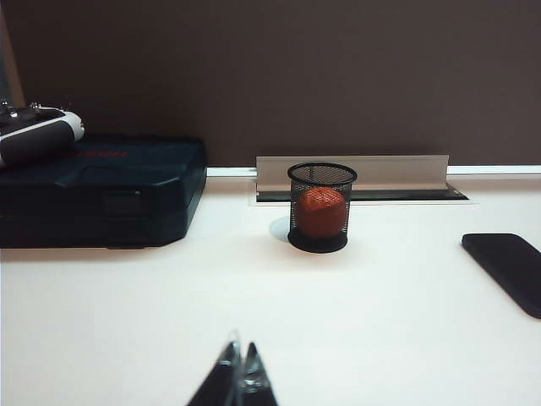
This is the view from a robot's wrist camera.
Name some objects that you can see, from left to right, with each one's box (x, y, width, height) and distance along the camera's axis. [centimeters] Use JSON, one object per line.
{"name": "black and white controller", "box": [0, 102, 85, 66], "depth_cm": 51.0}
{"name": "dark blue tool case", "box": [0, 135, 207, 114], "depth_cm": 47.1}
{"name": "black mesh cup", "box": [287, 162, 70, 91], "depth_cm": 48.1}
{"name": "red ball", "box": [295, 187, 52, 52], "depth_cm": 48.2}
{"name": "black smartphone", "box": [462, 233, 79, 86], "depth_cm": 44.4}

